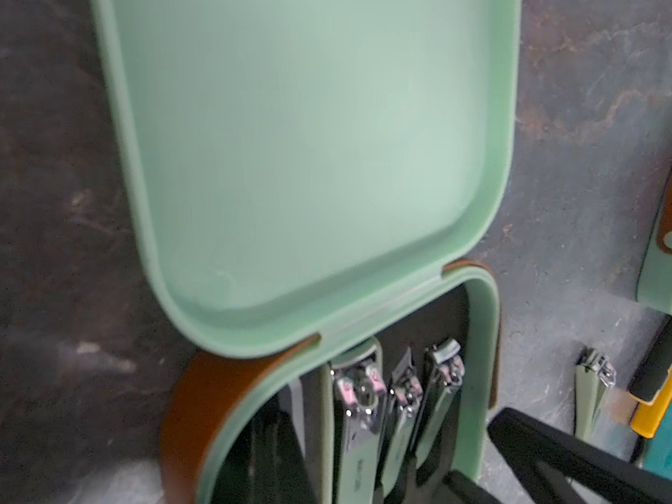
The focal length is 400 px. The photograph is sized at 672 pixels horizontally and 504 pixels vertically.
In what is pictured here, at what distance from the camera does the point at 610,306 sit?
0.307m

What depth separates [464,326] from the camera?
0.154 meters

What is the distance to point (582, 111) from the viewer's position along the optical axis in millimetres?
196

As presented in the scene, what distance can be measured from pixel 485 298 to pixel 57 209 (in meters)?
0.133

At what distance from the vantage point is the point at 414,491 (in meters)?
0.161

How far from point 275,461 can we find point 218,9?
8.0 centimetres

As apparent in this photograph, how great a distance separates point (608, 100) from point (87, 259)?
232mm

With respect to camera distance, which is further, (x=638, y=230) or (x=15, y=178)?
(x=638, y=230)

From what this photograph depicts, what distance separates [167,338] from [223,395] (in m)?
0.017

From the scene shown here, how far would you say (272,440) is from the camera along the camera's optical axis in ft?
0.281

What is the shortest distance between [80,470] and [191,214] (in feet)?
0.182

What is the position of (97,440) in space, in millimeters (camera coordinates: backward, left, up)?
(-80, 50, -37)

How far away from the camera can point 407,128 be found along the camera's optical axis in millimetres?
107

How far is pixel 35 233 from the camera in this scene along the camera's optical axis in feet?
0.200

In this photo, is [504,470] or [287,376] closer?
[287,376]

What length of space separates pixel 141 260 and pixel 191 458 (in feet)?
0.132

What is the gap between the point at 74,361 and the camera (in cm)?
7.2

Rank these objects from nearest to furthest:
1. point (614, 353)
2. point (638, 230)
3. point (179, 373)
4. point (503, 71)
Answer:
1. point (179, 373)
2. point (503, 71)
3. point (638, 230)
4. point (614, 353)

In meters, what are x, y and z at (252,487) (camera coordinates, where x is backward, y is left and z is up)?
(-0.074, 0.015, -0.039)

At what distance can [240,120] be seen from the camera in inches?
2.98

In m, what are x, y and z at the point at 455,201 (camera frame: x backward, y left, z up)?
(-0.136, -0.036, 0.016)

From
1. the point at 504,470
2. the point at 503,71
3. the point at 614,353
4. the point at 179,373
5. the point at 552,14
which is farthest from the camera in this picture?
the point at 614,353

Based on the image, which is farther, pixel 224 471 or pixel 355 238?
pixel 355 238
